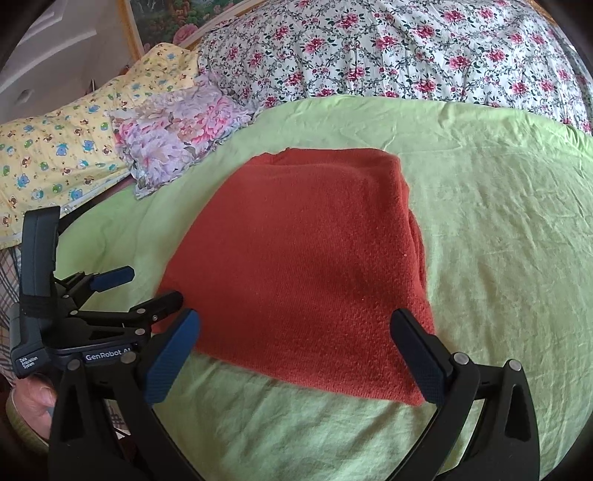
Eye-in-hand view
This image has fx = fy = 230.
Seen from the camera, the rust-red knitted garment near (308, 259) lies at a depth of 0.160m.
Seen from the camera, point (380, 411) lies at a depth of 0.108m.
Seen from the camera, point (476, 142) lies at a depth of 0.284m.
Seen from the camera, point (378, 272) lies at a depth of 0.139m.
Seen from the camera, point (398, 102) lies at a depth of 0.398m.
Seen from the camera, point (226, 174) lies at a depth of 0.402m.
